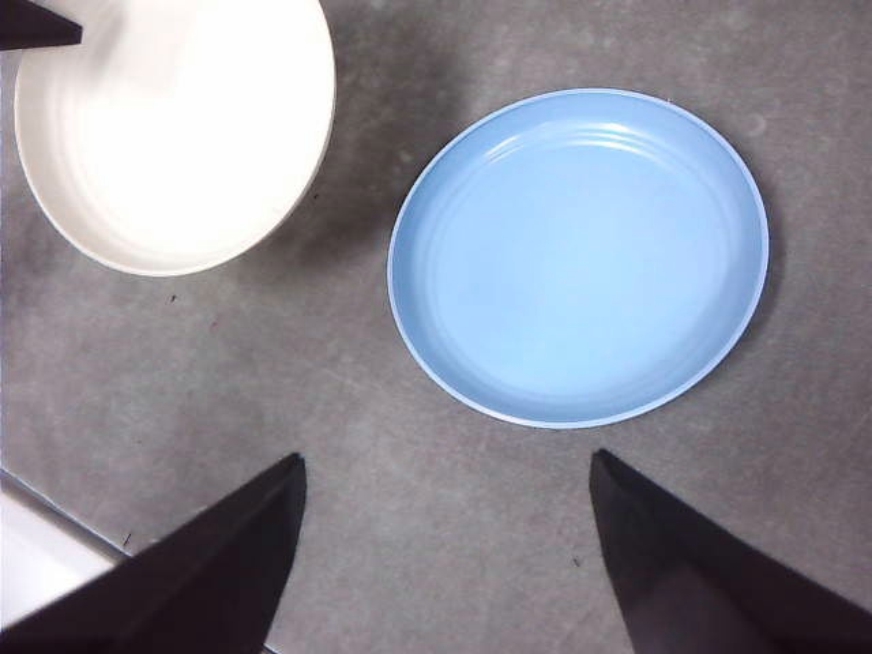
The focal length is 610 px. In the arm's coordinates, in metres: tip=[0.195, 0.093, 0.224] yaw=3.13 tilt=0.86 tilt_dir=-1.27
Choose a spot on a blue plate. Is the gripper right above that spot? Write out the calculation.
Blue plate: pixel (579, 260)
Going straight down, the gripper lands at: (586, 554)
Offset right in the picture ≈ 0.012 m
Offset up in the picture ≈ 0.154 m
Picture right, in the arm's axes = (cos(yaw), sin(yaw)) = (cos(3.13), sin(3.13)) = (-1.000, 0.012)
Picture up, in the arm's axes = (-sin(yaw), cos(yaw)) = (-0.012, -1.000)
Move = offset right × picture right + offset up × picture up = 0.012 × (-1.000, 0.012) + 0.154 × (-0.012, -1.000) = (-0.014, -0.154) m
Target = tip + move = (0.195, 0.093) + (-0.014, -0.154) = (0.181, -0.061) m
Length of the move = √((-0.014)² + (-0.154)²) = 0.155 m
Lined up (within 0.02 m)? 0.155 ≥ 0.02, so no
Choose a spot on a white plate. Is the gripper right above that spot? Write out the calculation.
White plate: pixel (170, 130)
Going straight down, the gripper lands at: (586, 554)
Offset right in the picture ≈ -0.209 m
Offset up in the picture ≈ 0.232 m
Picture right, in the arm's axes = (cos(yaw), sin(yaw)) = (cos(3.13), sin(3.13)) = (-1.000, 0.012)
Picture up, in the arm's axes = (-sin(yaw), cos(yaw)) = (-0.012, -1.000)
Move = offset right × picture right + offset up × picture up = -0.209 × (-1.000, 0.012) + 0.232 × (-0.012, -1.000) = (0.206, -0.235) m
Target = tip + move = (0.195, 0.093) + (0.206, -0.235) = (0.401, -0.142) m
Length of the move = √(0.206² + (-0.235)²) = 0.313 m
Lined up (within 0.02 m)? 0.313 ≥ 0.02, so no
